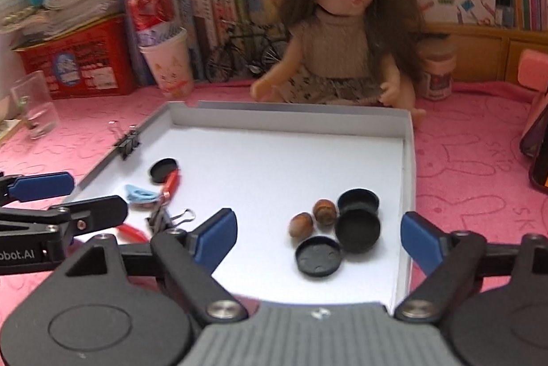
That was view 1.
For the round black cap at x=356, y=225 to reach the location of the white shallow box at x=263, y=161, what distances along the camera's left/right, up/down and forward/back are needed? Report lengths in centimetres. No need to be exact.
left 9 / up 4 / forward 10
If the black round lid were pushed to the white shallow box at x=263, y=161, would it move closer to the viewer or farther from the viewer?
farther
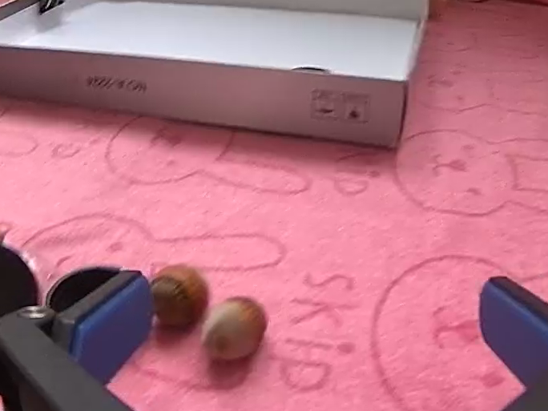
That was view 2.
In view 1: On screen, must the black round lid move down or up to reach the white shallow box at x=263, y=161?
up
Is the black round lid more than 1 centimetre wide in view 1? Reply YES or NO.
YES
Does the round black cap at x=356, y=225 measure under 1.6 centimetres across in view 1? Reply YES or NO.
NO
